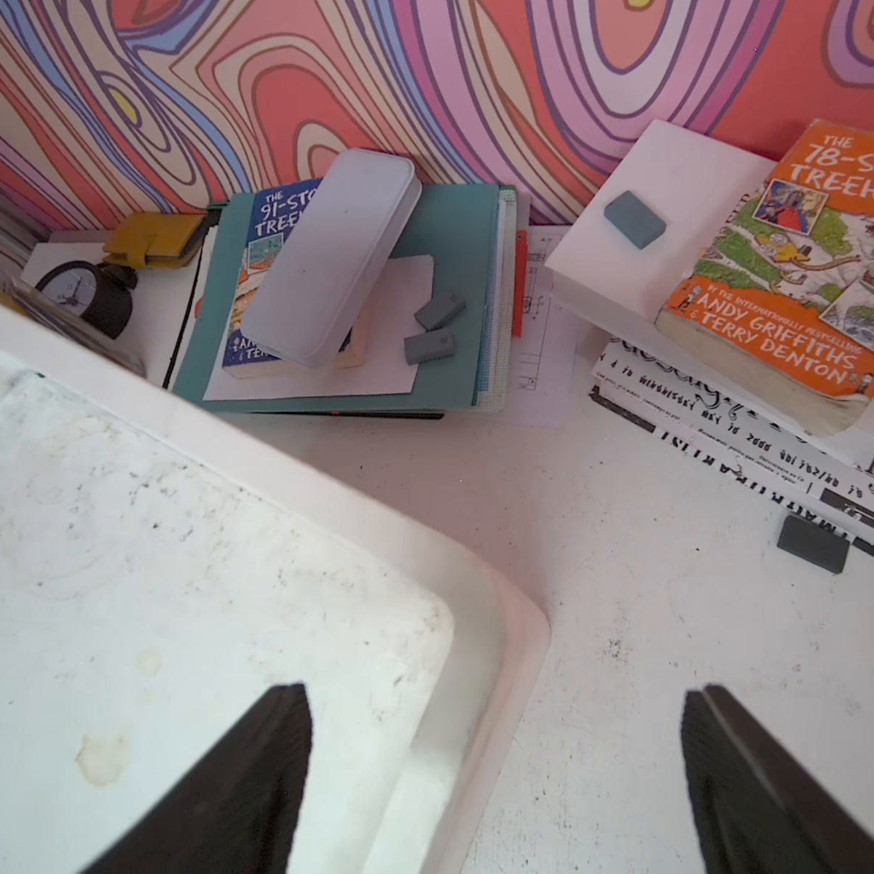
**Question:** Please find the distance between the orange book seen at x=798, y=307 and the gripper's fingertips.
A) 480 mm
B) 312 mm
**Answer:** B) 312 mm

